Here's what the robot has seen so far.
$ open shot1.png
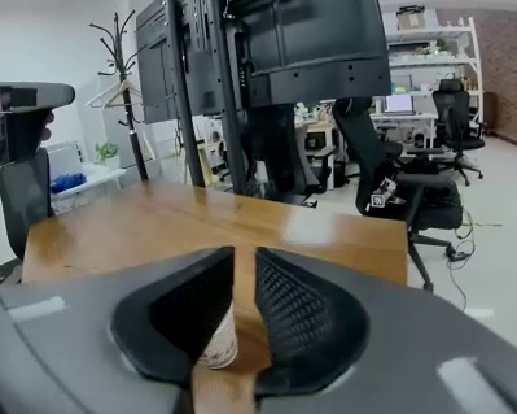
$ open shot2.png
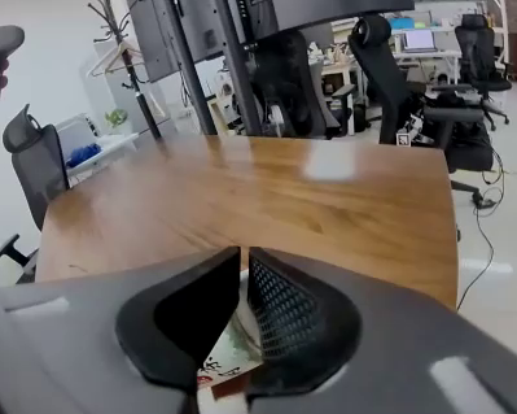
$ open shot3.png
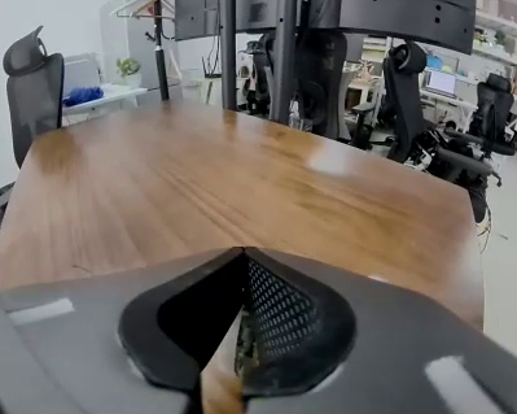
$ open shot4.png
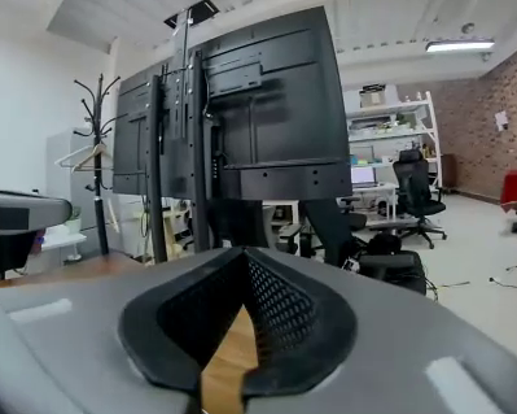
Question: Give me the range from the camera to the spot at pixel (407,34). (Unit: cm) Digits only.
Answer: 157.2

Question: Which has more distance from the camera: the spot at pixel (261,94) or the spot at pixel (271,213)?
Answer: spot at pixel (271,213)

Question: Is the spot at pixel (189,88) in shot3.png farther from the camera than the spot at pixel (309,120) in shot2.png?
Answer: yes

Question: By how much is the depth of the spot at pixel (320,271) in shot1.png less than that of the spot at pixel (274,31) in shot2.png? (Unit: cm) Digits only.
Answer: 28.3

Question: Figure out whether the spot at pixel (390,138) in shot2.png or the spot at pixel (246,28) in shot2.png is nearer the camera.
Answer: spot at pixel (246,28) in shot2.png

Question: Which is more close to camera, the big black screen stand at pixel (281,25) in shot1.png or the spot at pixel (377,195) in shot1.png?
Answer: big black screen stand at pixel (281,25) in shot1.png

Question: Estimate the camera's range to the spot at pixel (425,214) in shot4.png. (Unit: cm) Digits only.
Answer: 185.7

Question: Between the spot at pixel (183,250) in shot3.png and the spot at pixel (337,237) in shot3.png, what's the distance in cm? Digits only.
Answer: 15.2

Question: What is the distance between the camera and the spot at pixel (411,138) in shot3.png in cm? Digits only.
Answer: 75.1

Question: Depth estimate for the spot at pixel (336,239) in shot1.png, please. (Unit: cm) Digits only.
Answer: 35.1

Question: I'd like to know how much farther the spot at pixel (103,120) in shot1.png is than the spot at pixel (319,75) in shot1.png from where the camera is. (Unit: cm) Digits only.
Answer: 69.6

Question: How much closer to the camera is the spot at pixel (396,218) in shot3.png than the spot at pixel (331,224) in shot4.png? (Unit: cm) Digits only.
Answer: 88.0

